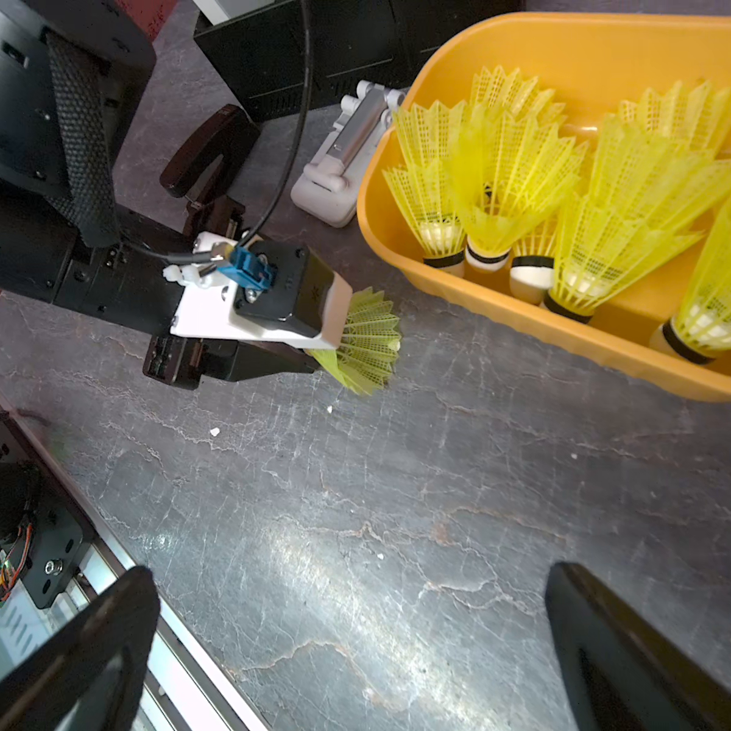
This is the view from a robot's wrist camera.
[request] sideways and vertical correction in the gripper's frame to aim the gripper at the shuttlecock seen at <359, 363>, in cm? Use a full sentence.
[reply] The sideways and vertical offset from the gripper's axis to the shuttlecock seen at <359, 363> is 0.4cm to the right and 3.0cm down.
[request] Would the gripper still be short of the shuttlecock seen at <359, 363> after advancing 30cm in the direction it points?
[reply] no
